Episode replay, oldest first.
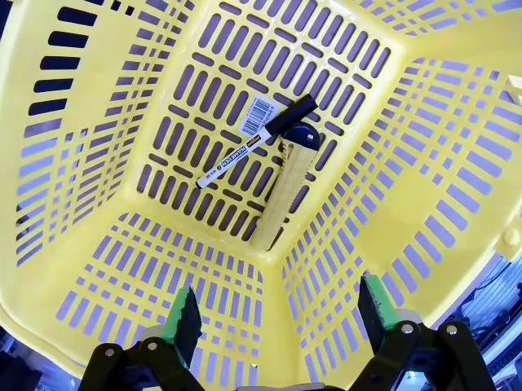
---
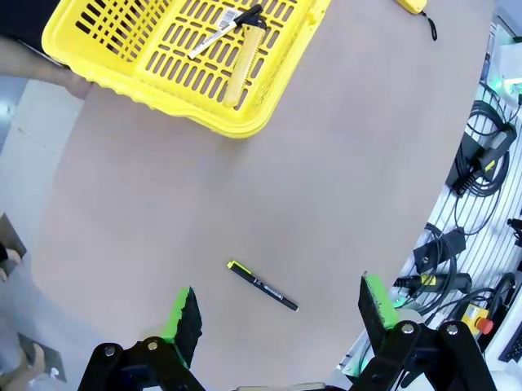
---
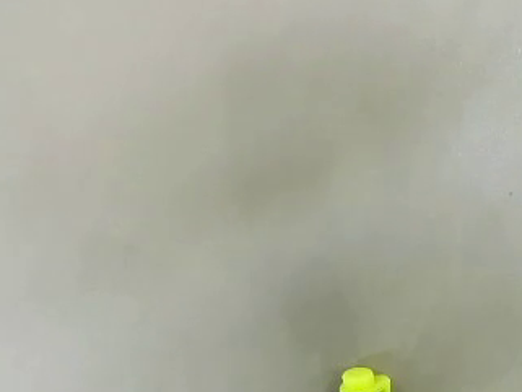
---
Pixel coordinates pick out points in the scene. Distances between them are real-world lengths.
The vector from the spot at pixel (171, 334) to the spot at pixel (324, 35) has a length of 87 millimetres.
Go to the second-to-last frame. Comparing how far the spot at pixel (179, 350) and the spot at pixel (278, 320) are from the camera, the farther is the spot at pixel (278, 320).
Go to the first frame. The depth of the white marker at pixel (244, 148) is 269 millimetres.
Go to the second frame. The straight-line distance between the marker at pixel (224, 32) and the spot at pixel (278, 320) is 457 millimetres.
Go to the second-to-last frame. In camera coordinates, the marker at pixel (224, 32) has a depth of 387 millimetres.
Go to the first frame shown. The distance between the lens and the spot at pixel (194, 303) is 134 millimetres.
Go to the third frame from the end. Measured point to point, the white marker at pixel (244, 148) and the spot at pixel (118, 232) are 145 millimetres apart.
